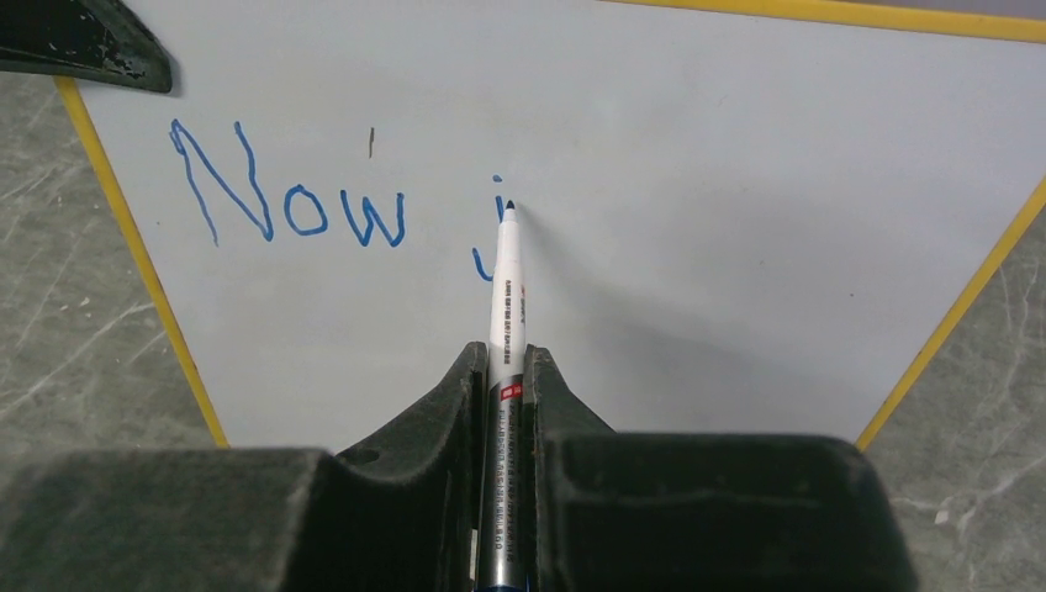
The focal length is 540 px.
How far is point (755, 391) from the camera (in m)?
0.26
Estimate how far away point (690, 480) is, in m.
0.03
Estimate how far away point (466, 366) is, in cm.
12.8
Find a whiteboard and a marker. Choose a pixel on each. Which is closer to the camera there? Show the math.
Whiteboard: at (767, 173), depth: about 19.2 cm
Marker: at (498, 561), depth: about 9.4 cm
Depths: 9.4 < 19.2
Closer: marker
